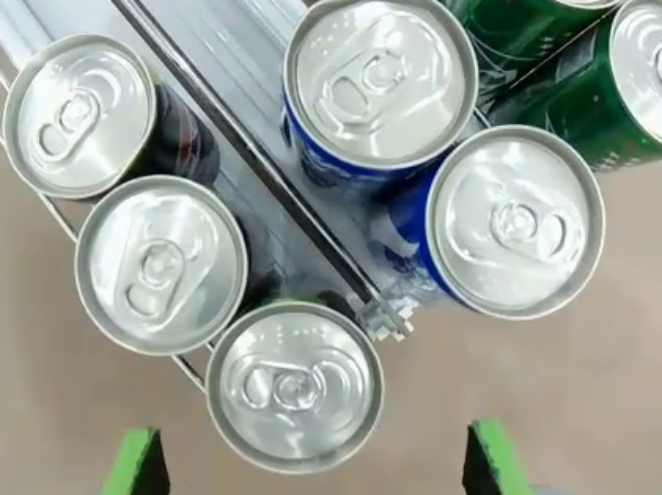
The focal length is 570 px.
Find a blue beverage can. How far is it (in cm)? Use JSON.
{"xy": [379, 65], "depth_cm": 14.2}
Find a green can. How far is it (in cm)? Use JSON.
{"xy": [640, 90], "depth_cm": 14.4}
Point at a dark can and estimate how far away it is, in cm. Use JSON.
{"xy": [91, 121], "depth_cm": 15.8}
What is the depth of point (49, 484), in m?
0.287
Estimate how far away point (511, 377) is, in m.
0.290
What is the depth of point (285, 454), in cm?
16.4
